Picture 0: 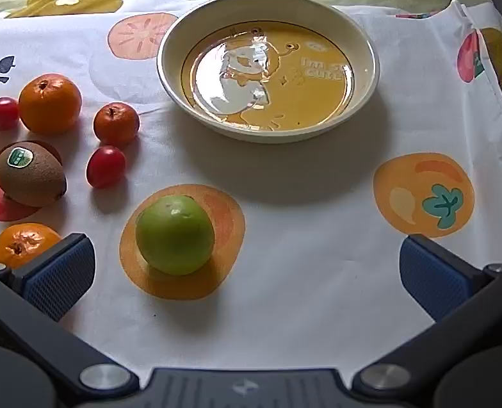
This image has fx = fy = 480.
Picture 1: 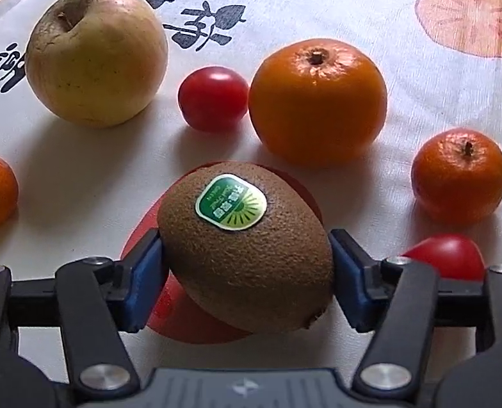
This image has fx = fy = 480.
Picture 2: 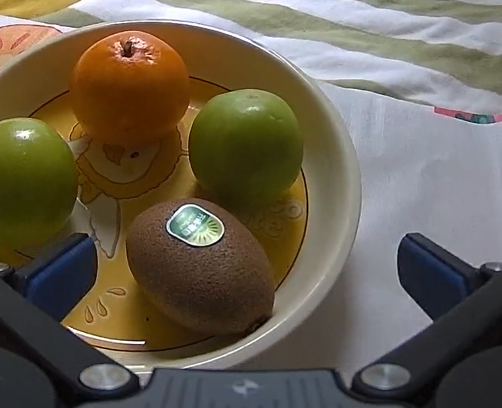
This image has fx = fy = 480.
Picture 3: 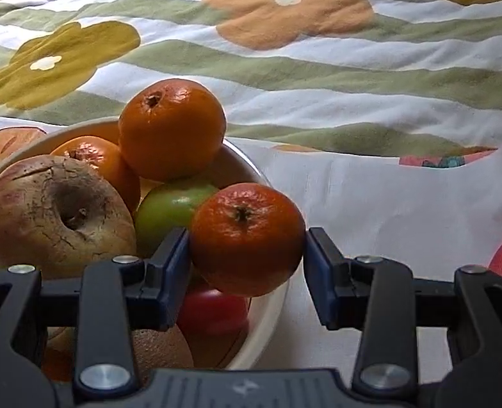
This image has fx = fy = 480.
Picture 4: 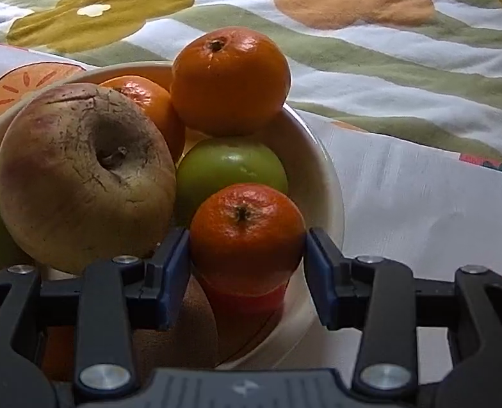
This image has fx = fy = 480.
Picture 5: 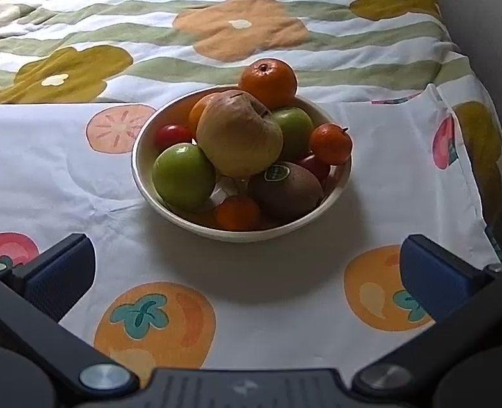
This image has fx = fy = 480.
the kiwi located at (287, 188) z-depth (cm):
39.5
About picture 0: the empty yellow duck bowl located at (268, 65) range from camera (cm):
44.3
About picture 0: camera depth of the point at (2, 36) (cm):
47.8
